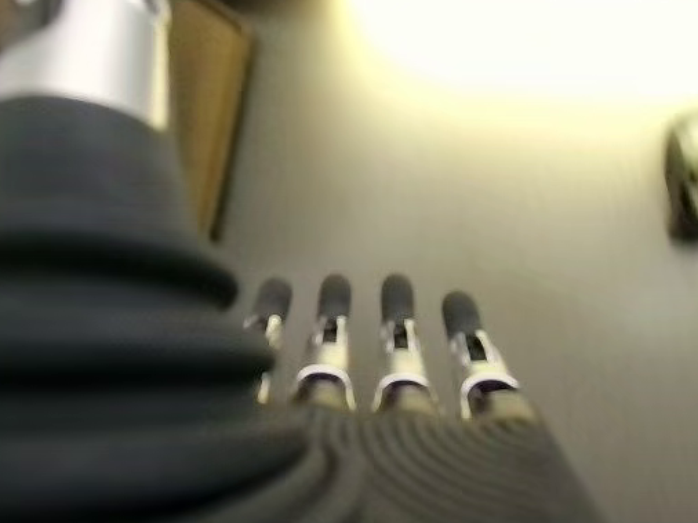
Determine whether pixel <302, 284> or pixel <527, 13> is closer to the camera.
Pixel <527, 13> is in front.
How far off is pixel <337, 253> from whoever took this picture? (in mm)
791 mm or so.
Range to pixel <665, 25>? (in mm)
It's 576 mm away.
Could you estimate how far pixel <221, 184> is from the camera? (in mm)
Looks like 862 mm.
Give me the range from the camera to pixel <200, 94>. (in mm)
760 mm.
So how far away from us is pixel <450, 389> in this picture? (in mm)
744 mm.
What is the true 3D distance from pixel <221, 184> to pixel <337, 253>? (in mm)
It's about 282 mm.
